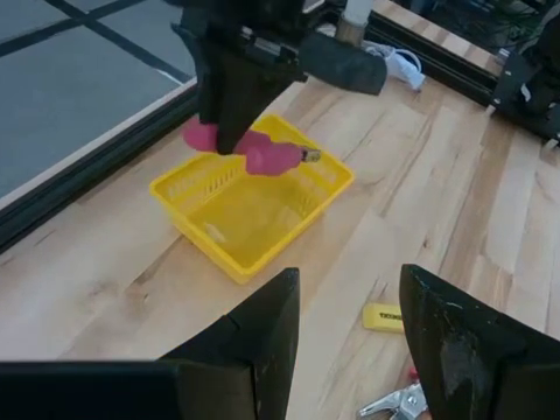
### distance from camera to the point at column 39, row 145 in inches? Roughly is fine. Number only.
58

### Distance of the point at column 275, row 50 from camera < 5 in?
Nope.

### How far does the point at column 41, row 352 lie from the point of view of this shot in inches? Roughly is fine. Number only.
11

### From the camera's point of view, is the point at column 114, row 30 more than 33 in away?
Yep.

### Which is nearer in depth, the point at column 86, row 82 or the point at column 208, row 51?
point at column 208, row 51

